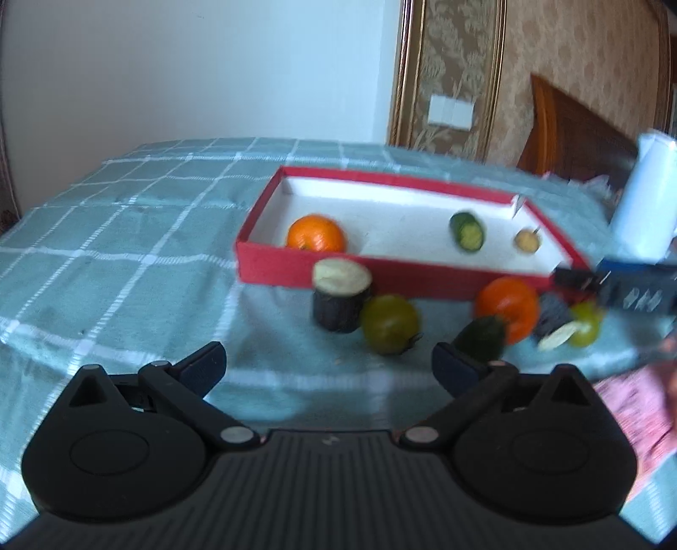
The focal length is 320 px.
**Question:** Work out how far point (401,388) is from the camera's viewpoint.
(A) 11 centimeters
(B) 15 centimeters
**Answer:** (B) 15 centimeters

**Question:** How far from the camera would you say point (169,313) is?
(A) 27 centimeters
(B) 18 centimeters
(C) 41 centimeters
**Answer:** (B) 18 centimeters

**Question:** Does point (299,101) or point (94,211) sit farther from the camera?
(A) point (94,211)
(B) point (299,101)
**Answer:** (B) point (299,101)

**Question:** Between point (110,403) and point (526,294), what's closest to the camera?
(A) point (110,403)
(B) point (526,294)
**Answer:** (A) point (110,403)

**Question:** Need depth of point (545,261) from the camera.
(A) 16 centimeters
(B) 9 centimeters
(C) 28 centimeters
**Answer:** (C) 28 centimeters

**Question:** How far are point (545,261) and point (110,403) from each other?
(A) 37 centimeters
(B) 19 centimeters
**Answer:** (A) 37 centimeters

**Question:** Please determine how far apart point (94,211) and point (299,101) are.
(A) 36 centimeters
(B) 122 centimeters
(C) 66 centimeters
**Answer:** (C) 66 centimeters

